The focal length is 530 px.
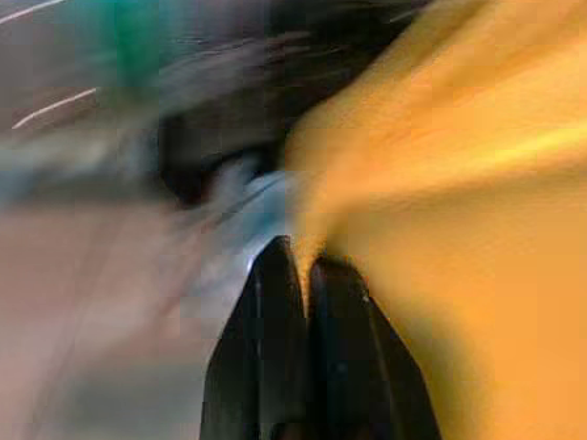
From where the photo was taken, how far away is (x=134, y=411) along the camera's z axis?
859 mm

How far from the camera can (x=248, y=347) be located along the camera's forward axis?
7.4 centimetres

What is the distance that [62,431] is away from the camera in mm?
833

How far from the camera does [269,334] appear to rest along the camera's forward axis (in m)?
0.075

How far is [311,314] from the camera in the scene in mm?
82

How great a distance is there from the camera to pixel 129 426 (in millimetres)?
849

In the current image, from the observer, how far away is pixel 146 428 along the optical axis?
851 mm

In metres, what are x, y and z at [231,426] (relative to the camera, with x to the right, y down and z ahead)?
(-0.008, 0.026, 0.068)

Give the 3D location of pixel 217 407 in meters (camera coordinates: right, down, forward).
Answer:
(-0.010, 0.025, 0.071)

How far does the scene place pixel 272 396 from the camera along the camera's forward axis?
69mm

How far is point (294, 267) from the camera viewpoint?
8.9 cm

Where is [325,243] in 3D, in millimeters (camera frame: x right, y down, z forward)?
(5, 4, 92)
